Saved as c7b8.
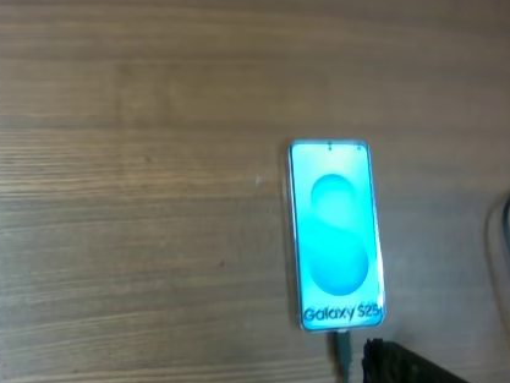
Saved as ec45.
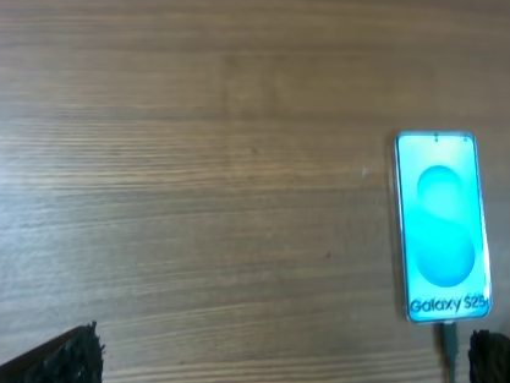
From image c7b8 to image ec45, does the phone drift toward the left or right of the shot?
right
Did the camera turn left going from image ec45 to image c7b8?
no
